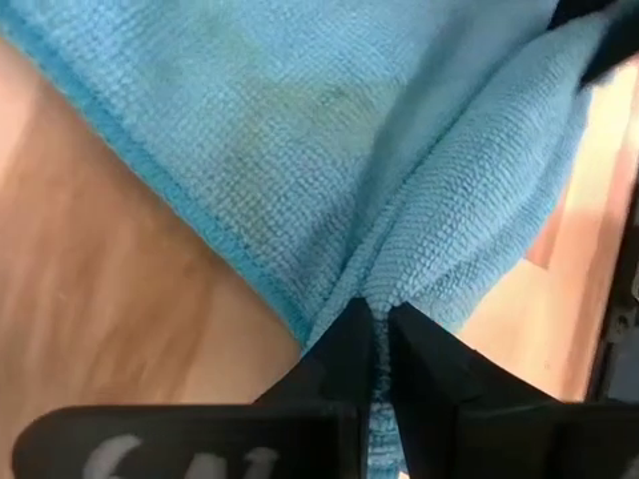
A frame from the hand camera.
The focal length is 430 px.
How far does pixel 309,140 lie from the point of view of this shot? -> ~11.2 centimetres
What's the depth to pixel 601,389? -> ~20.3 centimetres
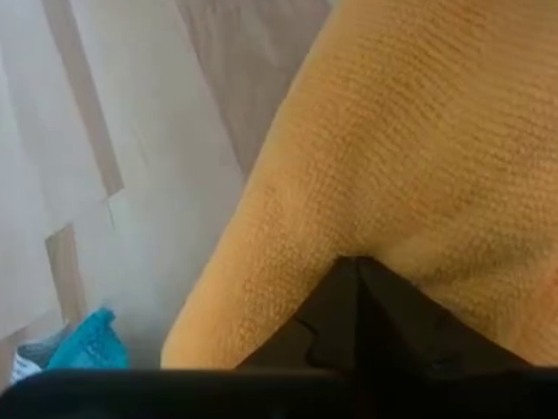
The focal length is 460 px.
How far does pixel 180,0 lie from the point of view of this shot? -> ~15.0 centimetres
What's the depth to pixel 83,224? -> ~16.2 centimetres
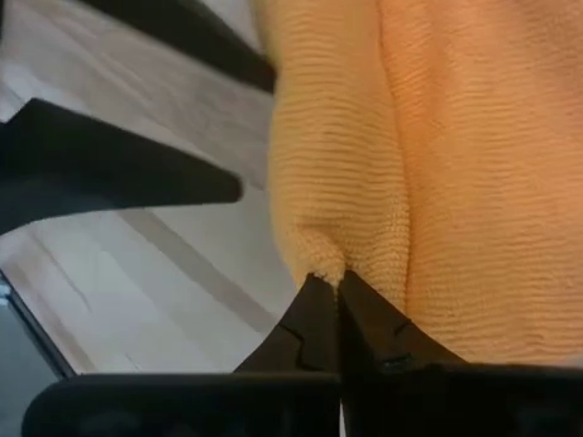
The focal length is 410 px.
How far does pixel 404,169 lie from the point of view of this shot? -> ~13.2 centimetres
What's the depth to pixel 110,72? -> ~21.8 centimetres
